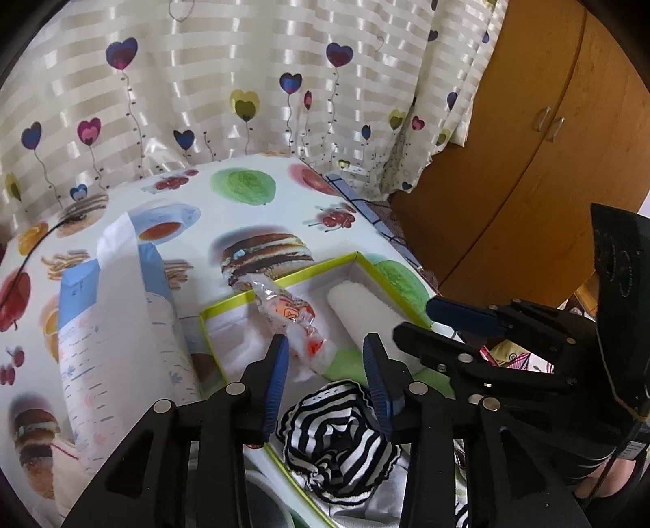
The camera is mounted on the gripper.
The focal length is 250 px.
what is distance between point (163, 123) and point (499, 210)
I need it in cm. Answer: 94.6 cm.
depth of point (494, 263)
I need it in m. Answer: 0.742 m.
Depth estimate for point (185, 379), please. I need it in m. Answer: 0.100 m.
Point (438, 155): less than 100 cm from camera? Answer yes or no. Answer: Yes.
